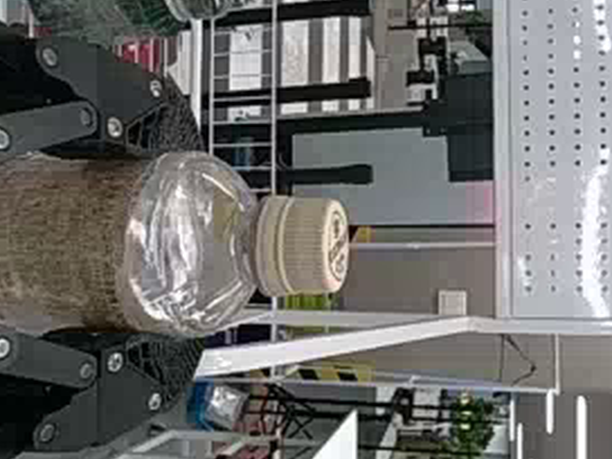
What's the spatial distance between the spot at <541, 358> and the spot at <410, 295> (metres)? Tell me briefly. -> Around 0.60 meters.
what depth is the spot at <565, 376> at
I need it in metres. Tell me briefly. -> Depth: 1.90 meters.
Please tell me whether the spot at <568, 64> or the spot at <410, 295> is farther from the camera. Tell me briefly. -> My answer is the spot at <410, 295>.
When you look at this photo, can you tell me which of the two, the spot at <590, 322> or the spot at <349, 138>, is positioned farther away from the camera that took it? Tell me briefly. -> The spot at <349, 138> is farther.
